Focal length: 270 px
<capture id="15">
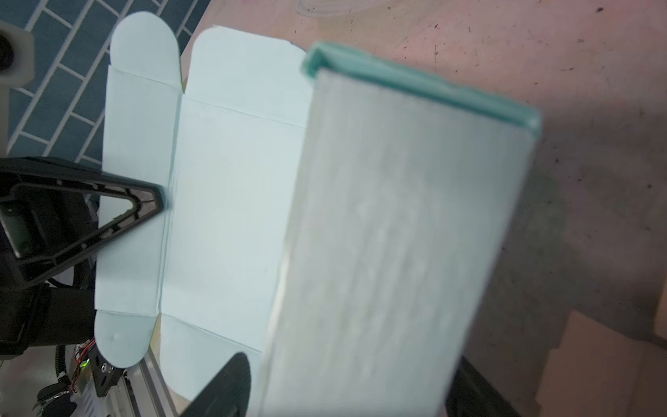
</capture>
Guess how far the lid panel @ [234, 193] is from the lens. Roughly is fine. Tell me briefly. Roughly 17 cm.
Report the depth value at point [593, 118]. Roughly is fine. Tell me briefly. 14 cm from the camera.
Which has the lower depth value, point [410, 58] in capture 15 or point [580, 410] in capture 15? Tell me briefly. Closer: point [580, 410] in capture 15
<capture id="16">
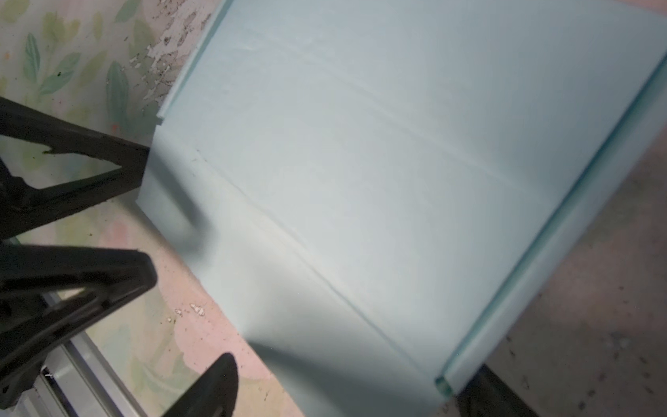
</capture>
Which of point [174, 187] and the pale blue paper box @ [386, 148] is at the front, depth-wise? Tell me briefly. The pale blue paper box @ [386, 148] is nearer the lens.
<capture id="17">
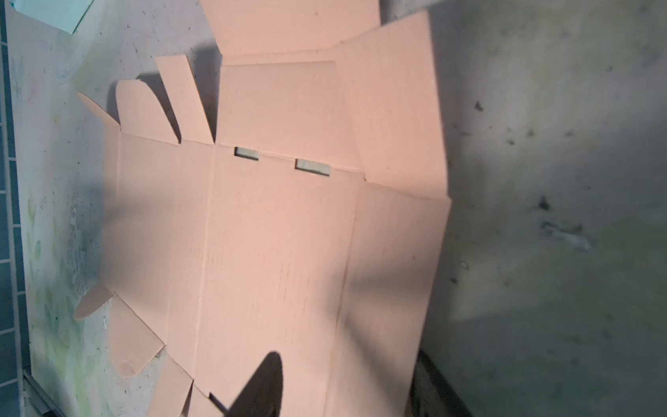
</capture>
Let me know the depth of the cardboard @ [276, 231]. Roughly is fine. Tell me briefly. 13 cm.
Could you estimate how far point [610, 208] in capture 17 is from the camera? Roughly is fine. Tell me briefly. It's 7 cm away.
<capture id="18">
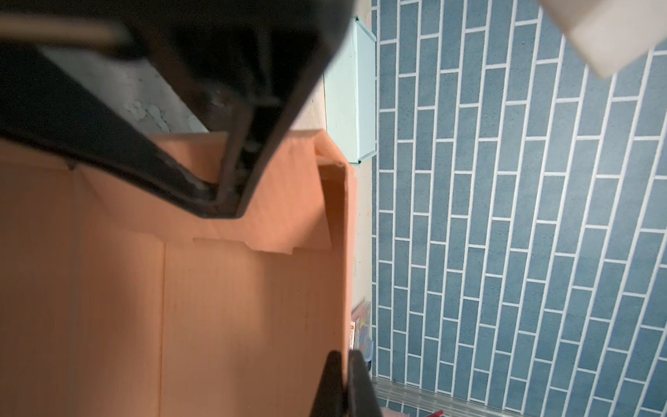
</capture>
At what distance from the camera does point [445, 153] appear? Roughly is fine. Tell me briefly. The depth is 58 cm.
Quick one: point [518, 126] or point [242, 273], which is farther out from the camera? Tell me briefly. Point [518, 126] lies farther out.
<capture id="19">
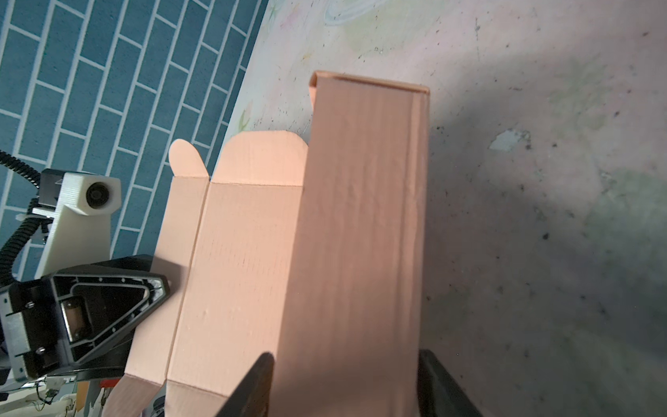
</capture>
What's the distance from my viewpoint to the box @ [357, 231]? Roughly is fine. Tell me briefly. 8 cm or so.
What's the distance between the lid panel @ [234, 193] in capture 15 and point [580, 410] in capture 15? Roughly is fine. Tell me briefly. approx 20 cm
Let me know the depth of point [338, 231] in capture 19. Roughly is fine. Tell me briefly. 9 cm or so.
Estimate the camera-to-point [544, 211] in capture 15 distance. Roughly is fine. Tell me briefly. 14 cm.
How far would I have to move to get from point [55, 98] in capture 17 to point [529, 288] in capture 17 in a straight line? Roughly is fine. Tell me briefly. The distance is about 52 cm.
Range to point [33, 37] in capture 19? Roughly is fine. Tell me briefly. Maybe 46 cm.
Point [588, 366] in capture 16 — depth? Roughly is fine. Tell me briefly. Its depth is about 10 cm.
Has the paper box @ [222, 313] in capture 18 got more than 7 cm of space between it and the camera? Yes.
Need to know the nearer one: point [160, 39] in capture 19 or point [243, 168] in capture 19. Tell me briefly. point [243, 168] in capture 19
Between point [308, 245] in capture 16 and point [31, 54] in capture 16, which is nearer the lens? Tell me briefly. Point [308, 245] in capture 16, it seems.
